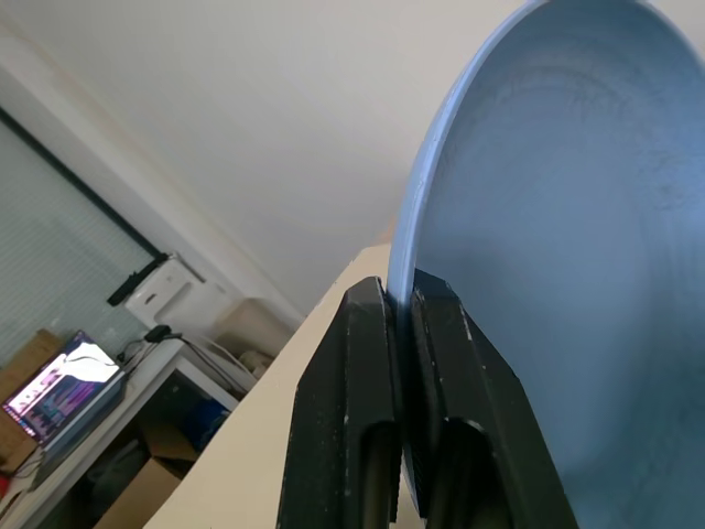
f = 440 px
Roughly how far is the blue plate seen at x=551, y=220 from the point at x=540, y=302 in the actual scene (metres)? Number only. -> 0.027
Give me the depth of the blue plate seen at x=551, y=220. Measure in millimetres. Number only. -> 143
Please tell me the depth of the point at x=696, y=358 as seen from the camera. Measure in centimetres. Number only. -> 16.5
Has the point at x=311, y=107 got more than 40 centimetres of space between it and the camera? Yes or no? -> Yes
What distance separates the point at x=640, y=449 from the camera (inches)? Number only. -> 6.2
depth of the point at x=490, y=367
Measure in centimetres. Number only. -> 6.7
